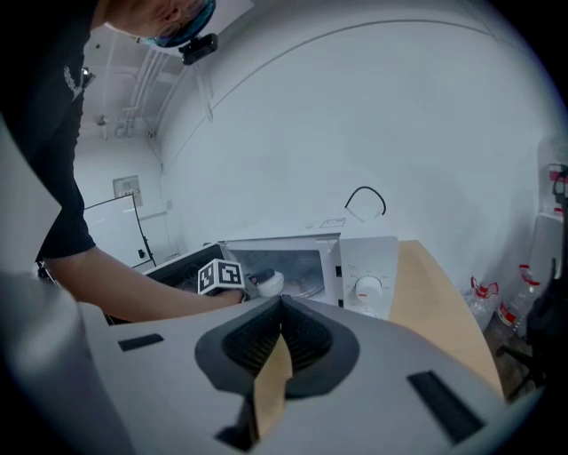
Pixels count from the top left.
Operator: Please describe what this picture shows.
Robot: The picture shows a wide-angle view from a gripper in a white-walled room, where a person in a dark short-sleeved top reaches toward a white microwave on a wooden table, with a cube bearing black-and-white markers near the hand.
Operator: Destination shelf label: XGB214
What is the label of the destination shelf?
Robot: The destination shelf label is XGB214.
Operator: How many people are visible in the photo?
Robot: There is one person visible in the photo.
Operator: Please estimate how far the surface at [240, 134] lies from the microwave near [364, 266]. Give it in m. Roughly is fine. Answer in JSON.
Robot: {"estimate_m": 1.10}
Operator: For this image, determine the depth of the microwave near [364, 266]. Give it in m. Roughly is fine. Answer in JSON.
Robot: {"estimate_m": 0.16}
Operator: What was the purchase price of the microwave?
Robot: The purchase price of the microwave cannot be determined from the photo.
